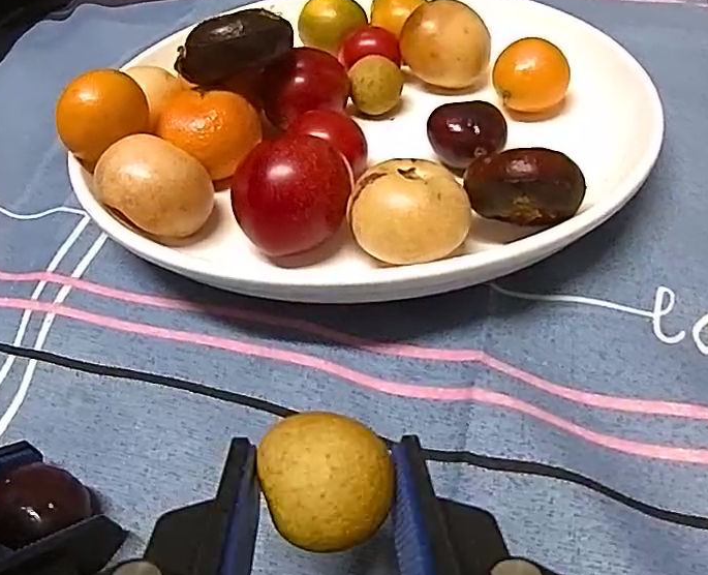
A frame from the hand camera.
(1) Compare the depth of pixel (294,213) and pixel (103,25). Which is farther?
Solution: pixel (103,25)
(2) Compare the depth of pixel (180,542) and pixel (642,269). Which is farther?
Solution: pixel (642,269)
(3) Compare the depth of pixel (41,511) and pixel (441,232). Which is farther?
Solution: pixel (441,232)
(4) In this picture, how far from the camera is pixel (417,176)?
Solution: 20.1 centimetres
(5) How much distance lies between pixel (103,25) and pixel (41,511), point to point?
Solution: 38.8 centimetres
(6) How far are pixel (642,269) and pixel (294,213) from each other?
Solution: 12.4 centimetres
